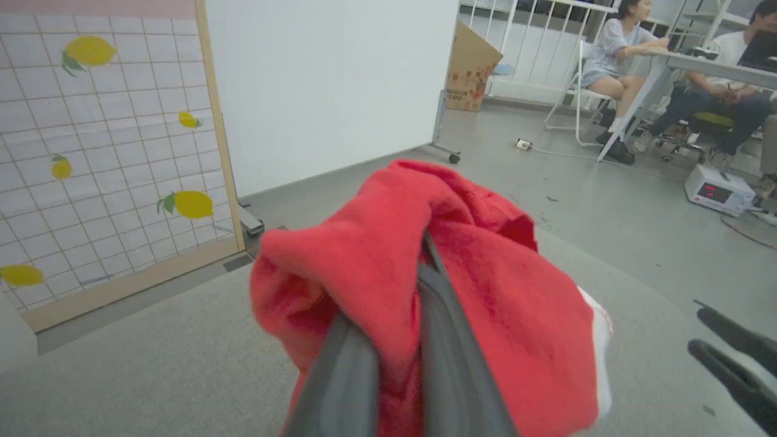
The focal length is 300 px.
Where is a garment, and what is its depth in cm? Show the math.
Position in the image: (603, 65)
Opposite edges: (597, 42), (627, 69)
Span in pixels = sqrt((627 - 597)**2 + (69 - 42)**2) = 40 px
Physical span ~ 30.2 cm
Distance = focal length * physical span / span in pixels = 300 * 30.2 / 40 = 226.5 cm
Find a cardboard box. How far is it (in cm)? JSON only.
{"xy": [476, 58], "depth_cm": 257.6}
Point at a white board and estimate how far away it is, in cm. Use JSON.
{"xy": [330, 65], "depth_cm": 104.6}
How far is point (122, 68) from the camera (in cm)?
54.2
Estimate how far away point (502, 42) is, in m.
3.014
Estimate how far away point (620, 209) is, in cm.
149.3
